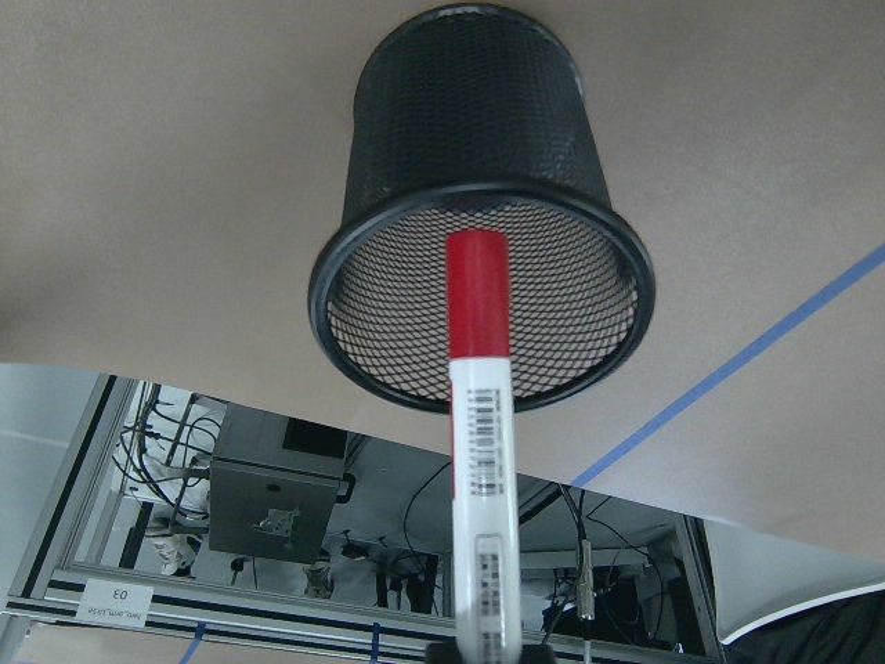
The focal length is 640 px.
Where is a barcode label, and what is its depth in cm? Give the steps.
Location: (484, 401)
Edges: (483, 389), (486, 495)
Size in the image = sqrt((486 - 483)^2 + (495 - 389)^2) = 106 px
Real size ≈ 2.3 cm
Depth = focal length * real size / size in the image = 640 * 2.3 / 106 = 13.9 cm
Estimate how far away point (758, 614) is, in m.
1.00
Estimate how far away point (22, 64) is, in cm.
22.6
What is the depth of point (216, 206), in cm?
27.3
